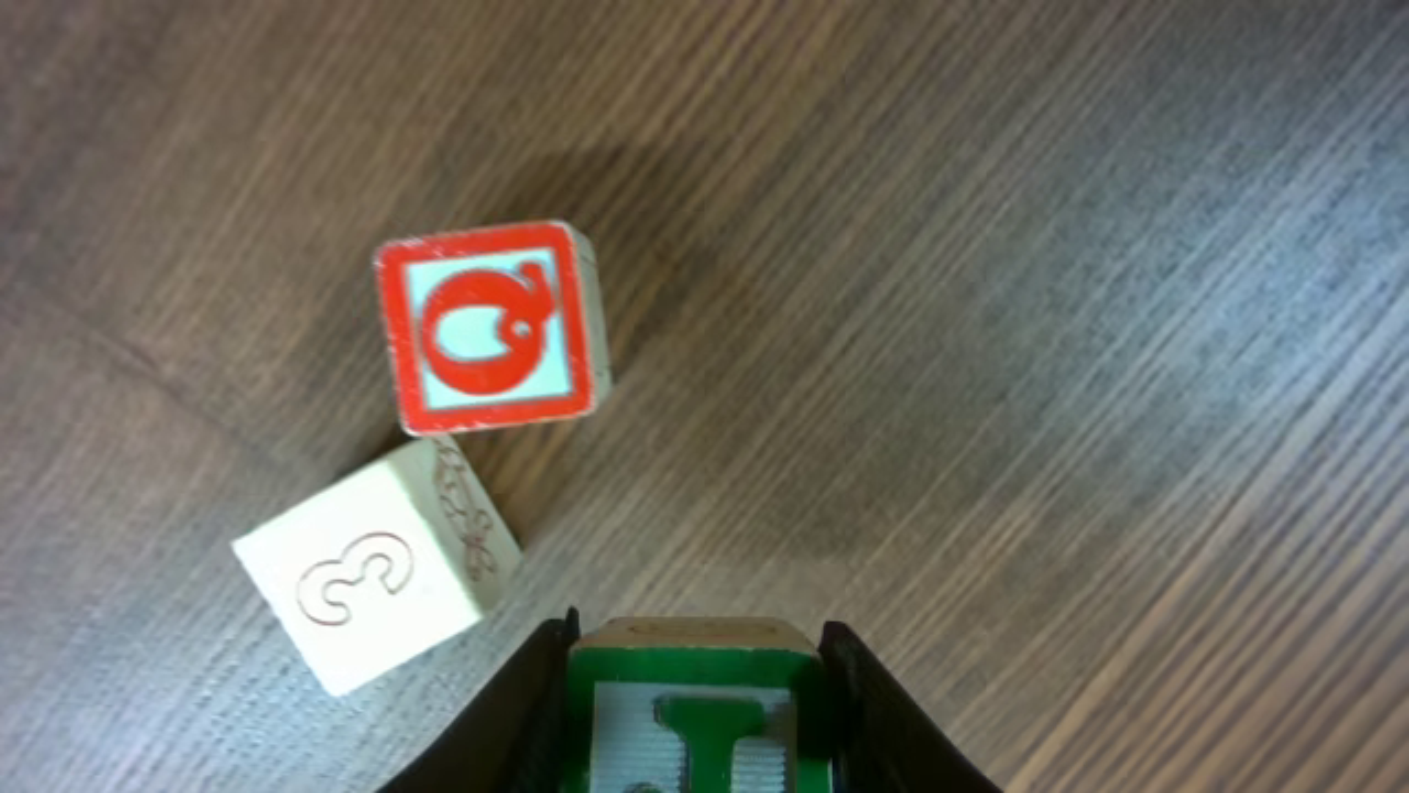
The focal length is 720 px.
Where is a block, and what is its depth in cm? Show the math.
Pixel: (379, 565)
Opposite edges: (338, 484), (431, 647)
Span in pixels = √((431 - 338)² + (647 - 484)²) = 188 px
Physical span ≈ 3.0 cm
Distance from the camera = focal length × physical span / span in pixels = 720 × 3.0 / 188 = 11.5 cm
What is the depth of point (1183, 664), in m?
0.151
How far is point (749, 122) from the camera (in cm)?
13.5
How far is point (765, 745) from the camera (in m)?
0.080
